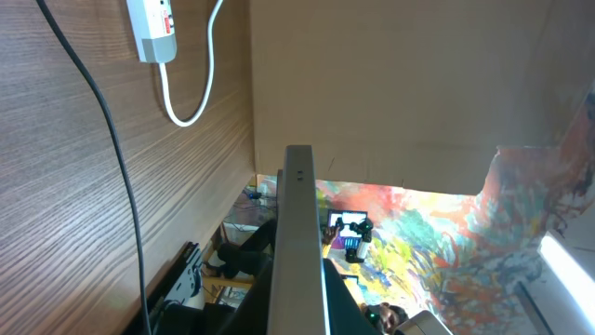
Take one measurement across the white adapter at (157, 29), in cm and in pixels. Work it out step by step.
Physical size: about 5.0 cm
Edge pixels: (134, 33), (173, 27)
Size in the image = sqrt((173 - 134)^2 + (33 - 27)^2) = 39 px
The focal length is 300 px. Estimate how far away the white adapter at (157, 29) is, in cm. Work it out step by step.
Distance = focal length * physical size / size in the image = 300 * 5.0 / 39 = 38.5 cm
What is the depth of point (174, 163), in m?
0.49
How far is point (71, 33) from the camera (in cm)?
28.8
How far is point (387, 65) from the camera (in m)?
0.72
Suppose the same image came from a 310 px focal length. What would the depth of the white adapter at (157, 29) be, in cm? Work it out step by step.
Distance = focal length * physical size / size in the image = 310 * 5.0 / 39 = 39.7 cm
